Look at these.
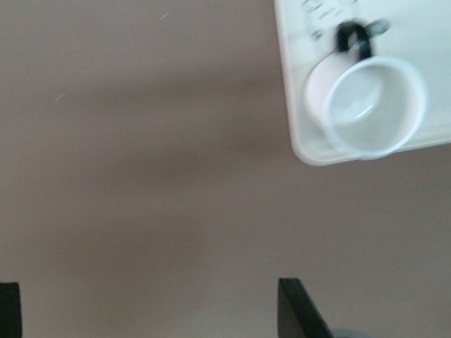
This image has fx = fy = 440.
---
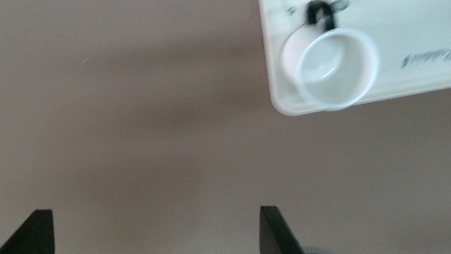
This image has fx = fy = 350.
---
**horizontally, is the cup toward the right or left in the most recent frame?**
right

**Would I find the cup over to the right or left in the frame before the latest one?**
right

